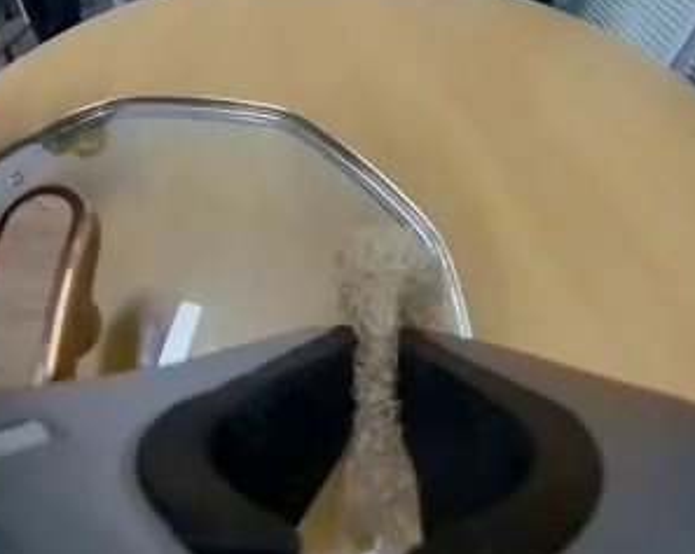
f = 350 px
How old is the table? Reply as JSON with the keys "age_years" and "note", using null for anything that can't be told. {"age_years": null, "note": "The table's age can't be told from a photo."}
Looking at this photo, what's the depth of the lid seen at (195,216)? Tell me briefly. 7.3 inches or so.
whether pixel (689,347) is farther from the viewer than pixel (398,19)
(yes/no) no
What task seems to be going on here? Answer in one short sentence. The gripper seems to be holding a beige, crinkled item over a clear lid, perhaps to wipe it or move the item.
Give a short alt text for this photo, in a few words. Gripper holding beige crinkled item over clear lid
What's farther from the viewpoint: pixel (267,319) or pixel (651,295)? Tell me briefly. Pixel (651,295) is farther.
